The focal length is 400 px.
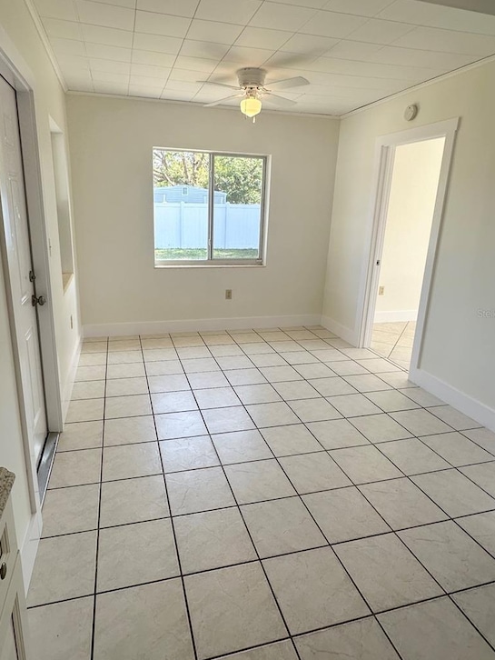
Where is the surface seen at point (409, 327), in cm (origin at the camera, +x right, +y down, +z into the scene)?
(208, -4, 521)

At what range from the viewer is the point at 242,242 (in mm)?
4667

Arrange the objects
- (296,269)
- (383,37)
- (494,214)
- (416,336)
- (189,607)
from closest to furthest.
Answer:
(189,607) → (383,37) → (494,214) → (416,336) → (296,269)

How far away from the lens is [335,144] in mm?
4524

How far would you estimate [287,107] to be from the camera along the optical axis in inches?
158

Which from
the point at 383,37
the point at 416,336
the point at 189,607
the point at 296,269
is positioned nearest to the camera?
the point at 189,607

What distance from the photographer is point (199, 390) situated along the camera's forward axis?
3267 millimetres

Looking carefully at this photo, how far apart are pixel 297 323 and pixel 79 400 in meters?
2.87

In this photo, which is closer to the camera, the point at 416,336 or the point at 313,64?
the point at 313,64

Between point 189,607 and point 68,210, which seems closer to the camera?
point 189,607

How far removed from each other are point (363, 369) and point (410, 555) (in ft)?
6.93

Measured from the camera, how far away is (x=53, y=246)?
8.78ft

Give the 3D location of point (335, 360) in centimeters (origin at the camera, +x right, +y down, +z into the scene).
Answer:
(87, 30, 402)

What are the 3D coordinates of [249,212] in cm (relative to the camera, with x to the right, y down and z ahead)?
(2, -138, 459)

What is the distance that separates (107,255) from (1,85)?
2458 millimetres

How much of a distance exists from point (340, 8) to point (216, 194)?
260 centimetres

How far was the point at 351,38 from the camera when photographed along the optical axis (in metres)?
2.32

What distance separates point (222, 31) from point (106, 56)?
0.96 metres

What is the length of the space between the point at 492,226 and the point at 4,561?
123 inches

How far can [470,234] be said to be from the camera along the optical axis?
2.91m

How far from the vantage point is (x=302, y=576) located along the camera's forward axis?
67.5 inches

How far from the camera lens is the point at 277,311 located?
4.95m

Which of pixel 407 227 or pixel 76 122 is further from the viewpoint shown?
pixel 407 227
